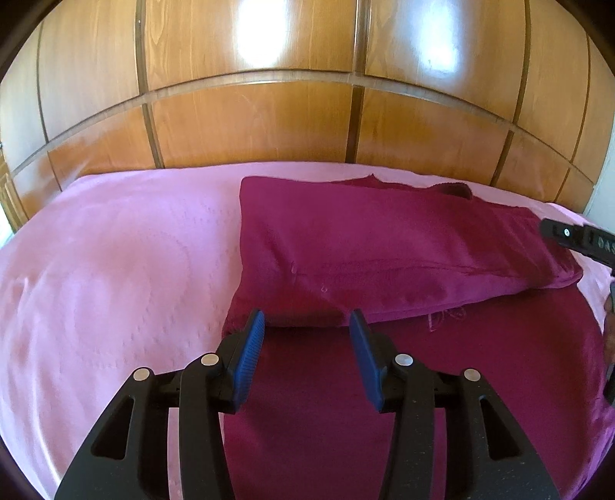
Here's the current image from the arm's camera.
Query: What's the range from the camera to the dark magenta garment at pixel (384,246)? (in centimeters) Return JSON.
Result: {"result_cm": 15.9}
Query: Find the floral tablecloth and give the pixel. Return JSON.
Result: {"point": null}
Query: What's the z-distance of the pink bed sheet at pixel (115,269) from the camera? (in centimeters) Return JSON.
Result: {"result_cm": 18.2}
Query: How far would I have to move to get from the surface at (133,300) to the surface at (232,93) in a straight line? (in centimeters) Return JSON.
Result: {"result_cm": 34.3}
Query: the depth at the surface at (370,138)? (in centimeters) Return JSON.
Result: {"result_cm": 38.6}
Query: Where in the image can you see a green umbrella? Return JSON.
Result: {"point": null}
